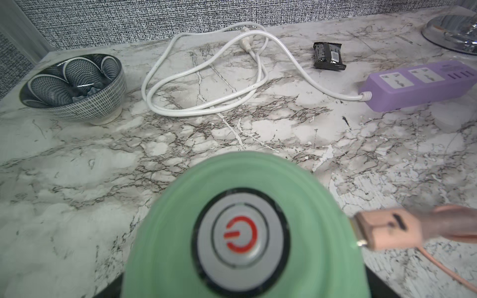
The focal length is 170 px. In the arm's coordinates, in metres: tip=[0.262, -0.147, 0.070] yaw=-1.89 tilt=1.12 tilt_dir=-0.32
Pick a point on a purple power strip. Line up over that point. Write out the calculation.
Purple power strip: pixel (400, 88)
Spot straight below the gripper: (244, 246)
Error right in the image ≈ 0.214 m
Error up in the image ≈ 0.182 m
Image right, in the arm's axes = (cos(yaw), sin(yaw)) = (cos(-1.89), sin(-1.89)) = (-0.314, -0.949)
Image up, in the arm's axes = (-sin(yaw), cos(yaw)) = (0.949, -0.314)
Move = error right · image right + error up · image up = 0.214 · (-0.314, -0.949) + 0.182 · (0.949, -0.314) = (0.106, -0.260) m
New position = tip + move = (0.262, -0.147) + (0.106, -0.260) = (0.368, -0.407) m
Distance to move = √(0.106² + (-0.260)²) = 0.281 m
Lined up before the move (within 0.02 m)? 0.281 ≥ 0.02, so no
